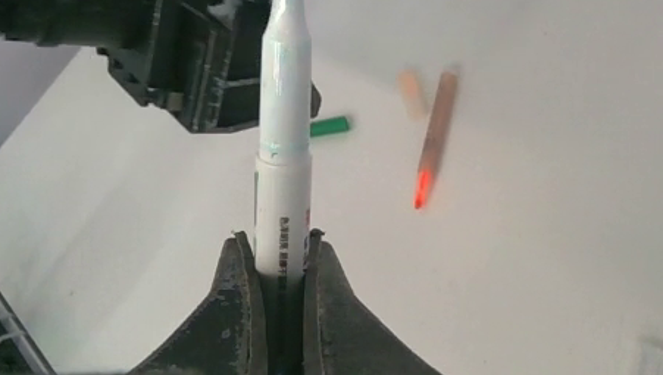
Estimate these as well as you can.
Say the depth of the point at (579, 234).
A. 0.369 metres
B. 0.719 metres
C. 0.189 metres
A. 0.369 metres

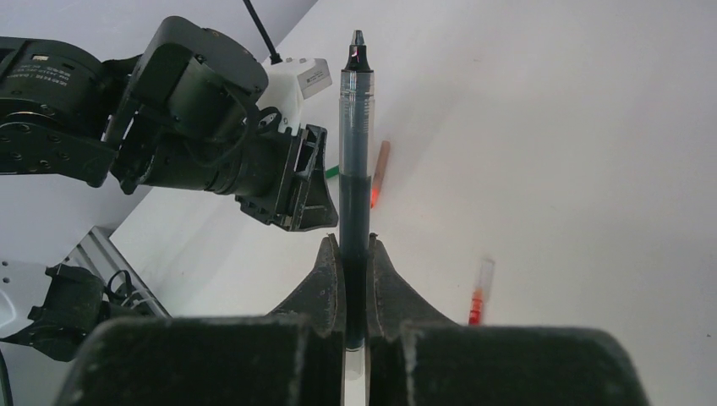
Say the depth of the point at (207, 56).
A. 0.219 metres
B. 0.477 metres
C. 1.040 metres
A. 0.219 metres

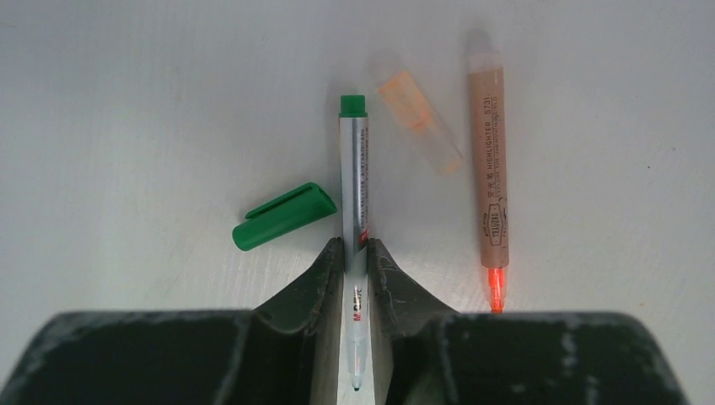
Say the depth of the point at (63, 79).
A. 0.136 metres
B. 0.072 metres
A. 0.136 metres

